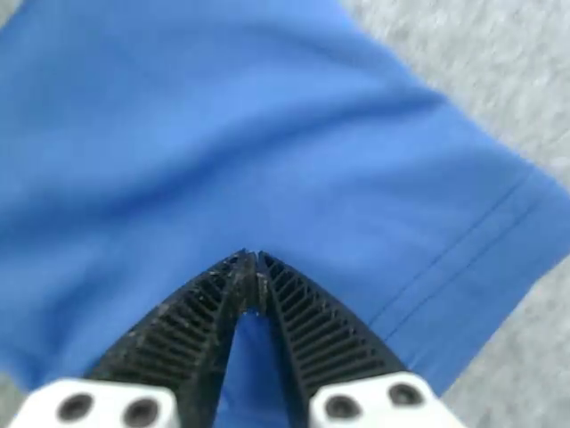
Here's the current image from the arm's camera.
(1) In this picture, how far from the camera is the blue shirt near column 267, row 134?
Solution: roughly 13.8 cm
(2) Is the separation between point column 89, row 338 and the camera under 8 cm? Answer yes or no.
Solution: no
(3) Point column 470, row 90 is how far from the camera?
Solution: roughly 14.6 cm
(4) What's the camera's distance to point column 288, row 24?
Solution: roughly 13.2 cm
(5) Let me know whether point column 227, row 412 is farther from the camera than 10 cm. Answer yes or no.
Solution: yes
